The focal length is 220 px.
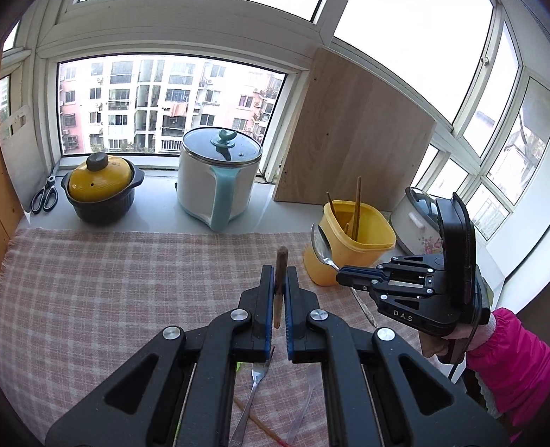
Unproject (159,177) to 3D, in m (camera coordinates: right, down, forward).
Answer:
(-0.303, -0.119, 0.500)

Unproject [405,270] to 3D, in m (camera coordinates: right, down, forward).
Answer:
(0.148, 0.054, 0.212)

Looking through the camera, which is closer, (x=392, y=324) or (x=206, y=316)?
(x=206, y=316)

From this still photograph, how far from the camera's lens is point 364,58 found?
0.450 m

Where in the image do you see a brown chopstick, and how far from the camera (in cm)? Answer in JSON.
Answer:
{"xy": [279, 276], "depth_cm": 11.5}

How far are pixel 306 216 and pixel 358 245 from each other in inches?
10.40

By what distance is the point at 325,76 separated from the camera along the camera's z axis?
0.405m

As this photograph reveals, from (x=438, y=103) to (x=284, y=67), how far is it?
76.1 centimetres

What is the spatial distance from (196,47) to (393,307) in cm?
55.1

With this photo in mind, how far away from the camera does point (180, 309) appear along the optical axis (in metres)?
0.295

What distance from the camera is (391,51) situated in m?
0.462

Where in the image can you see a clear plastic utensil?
[300, 410]

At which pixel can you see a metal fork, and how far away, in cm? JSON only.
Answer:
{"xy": [250, 392], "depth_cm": 23.4}

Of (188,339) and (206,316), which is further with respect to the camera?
(206,316)

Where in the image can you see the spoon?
(320, 245)

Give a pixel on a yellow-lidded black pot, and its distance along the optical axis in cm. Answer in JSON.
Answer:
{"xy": [101, 187], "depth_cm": 29.5}

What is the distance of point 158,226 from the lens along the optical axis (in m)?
0.393

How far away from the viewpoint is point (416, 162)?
26.02 inches

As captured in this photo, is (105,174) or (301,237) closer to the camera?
(105,174)

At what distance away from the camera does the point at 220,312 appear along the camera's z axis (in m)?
0.316

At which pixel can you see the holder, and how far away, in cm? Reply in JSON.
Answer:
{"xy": [347, 238], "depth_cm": 32.1}

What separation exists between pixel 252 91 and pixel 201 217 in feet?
1.137

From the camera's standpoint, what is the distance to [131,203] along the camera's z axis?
0.386m
